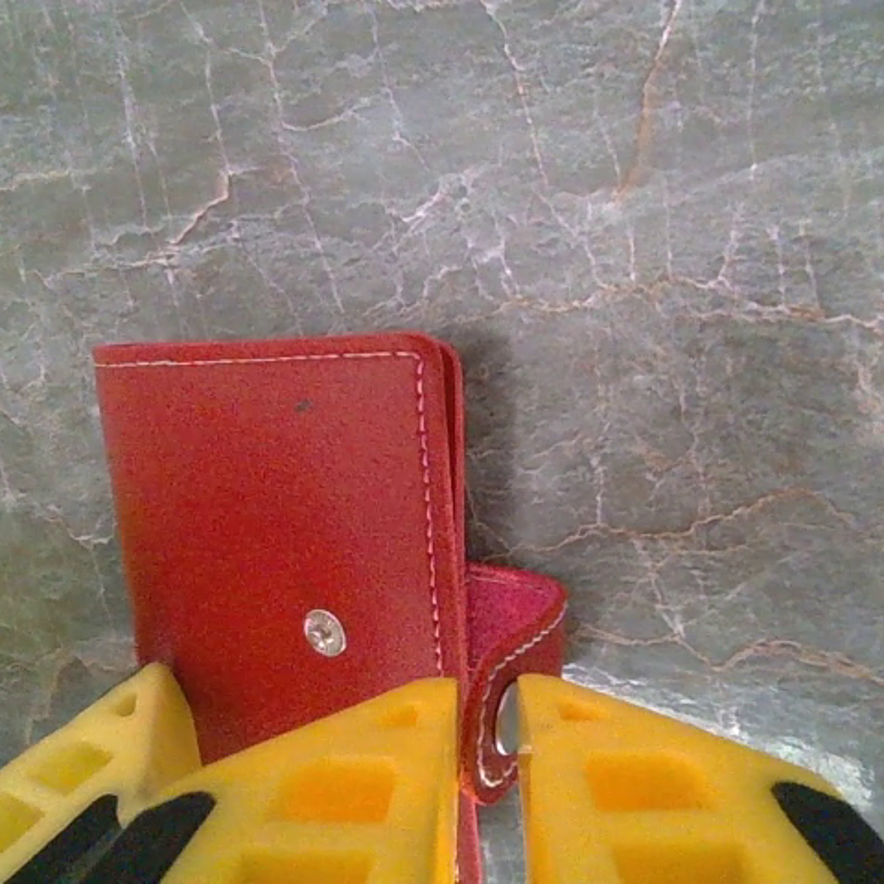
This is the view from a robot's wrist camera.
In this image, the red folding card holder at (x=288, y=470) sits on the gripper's left.
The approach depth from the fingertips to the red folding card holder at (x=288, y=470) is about 1.4 in.
